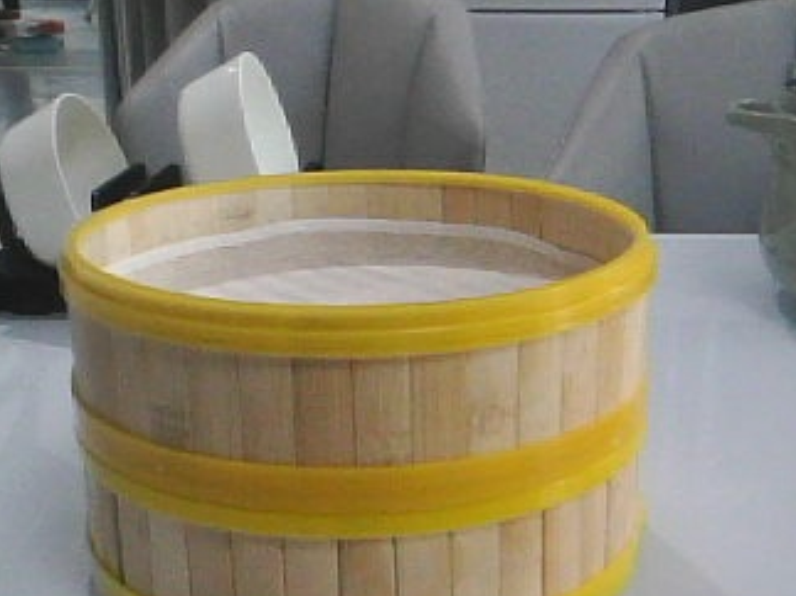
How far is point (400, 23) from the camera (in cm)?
153.6
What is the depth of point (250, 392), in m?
0.368
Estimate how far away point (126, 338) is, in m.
0.383
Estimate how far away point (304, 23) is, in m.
1.587
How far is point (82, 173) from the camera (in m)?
0.828
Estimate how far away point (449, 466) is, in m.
0.379
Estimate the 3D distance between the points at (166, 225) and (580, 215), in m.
0.175
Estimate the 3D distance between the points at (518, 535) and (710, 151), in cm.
77.8
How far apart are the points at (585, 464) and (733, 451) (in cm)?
18.9
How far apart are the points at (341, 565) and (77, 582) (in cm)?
13.9
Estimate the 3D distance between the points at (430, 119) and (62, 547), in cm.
108.7
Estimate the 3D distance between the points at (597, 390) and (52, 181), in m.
0.458
